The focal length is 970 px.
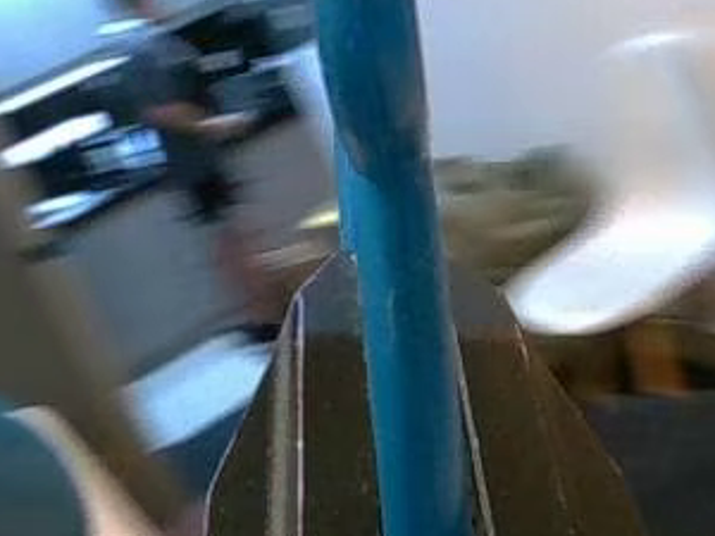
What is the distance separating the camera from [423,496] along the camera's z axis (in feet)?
0.223

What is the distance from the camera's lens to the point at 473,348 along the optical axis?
8.2 centimetres

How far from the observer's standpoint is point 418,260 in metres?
0.065

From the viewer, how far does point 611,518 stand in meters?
0.074

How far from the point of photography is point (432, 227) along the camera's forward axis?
0.215 feet

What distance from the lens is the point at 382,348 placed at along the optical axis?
67 mm

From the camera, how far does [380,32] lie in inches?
2.34

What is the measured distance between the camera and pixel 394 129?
0.062 m
